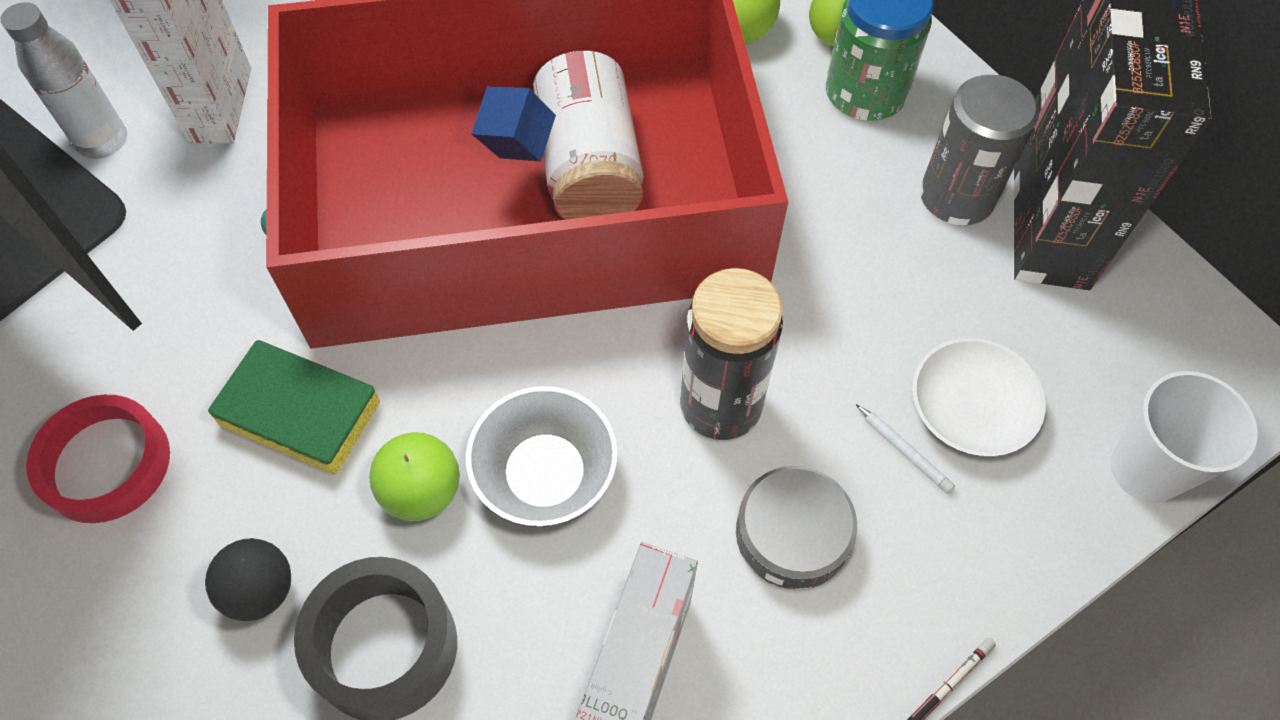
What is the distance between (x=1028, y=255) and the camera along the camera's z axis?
2.862 ft

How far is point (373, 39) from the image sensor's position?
92.4 centimetres

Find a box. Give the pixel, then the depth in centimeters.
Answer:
(1107, 135), 74.1 centimeters

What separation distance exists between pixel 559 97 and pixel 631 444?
0.297m

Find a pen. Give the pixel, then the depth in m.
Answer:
(907, 450), 0.821 m

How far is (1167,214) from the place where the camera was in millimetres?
1110

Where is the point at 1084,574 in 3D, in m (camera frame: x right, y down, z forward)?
(0.324, 0.157, 0.785)

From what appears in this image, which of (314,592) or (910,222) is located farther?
(910,222)

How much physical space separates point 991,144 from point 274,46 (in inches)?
22.55

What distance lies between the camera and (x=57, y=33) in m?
0.869

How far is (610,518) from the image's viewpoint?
0.803m

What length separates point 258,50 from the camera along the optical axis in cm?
102.3

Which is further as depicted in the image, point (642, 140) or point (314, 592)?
point (642, 140)

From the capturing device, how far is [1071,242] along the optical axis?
84.9cm

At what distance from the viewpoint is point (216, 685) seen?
2.438 ft

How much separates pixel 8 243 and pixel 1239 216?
3.661 feet

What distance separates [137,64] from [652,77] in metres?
0.485

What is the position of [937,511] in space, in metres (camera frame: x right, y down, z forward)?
(0.223, 0.114, 0.807)

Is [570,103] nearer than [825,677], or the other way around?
[825,677]
